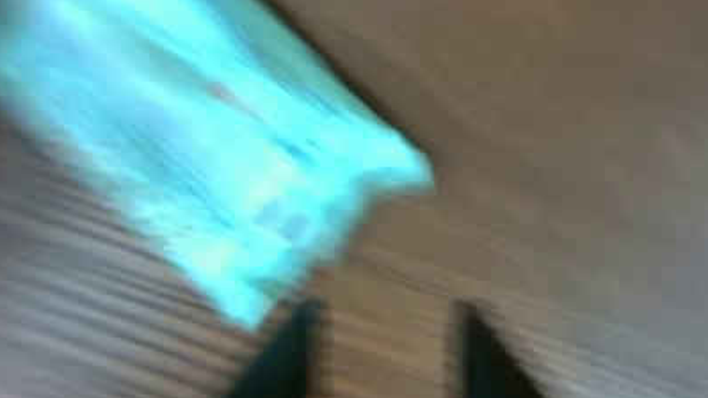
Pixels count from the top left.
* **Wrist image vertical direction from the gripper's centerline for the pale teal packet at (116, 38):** up
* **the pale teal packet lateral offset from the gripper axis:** 84 millimetres to the left
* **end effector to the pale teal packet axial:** 100 millimetres
